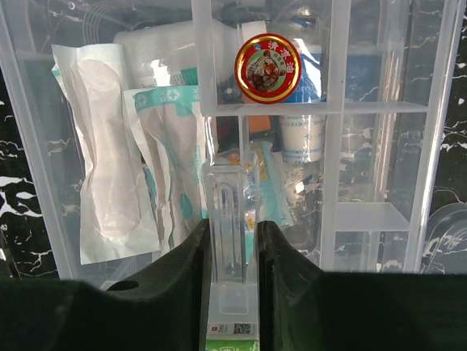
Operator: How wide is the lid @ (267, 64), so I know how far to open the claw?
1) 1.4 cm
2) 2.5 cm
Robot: 2
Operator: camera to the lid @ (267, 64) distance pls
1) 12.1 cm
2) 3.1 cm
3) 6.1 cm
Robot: 1
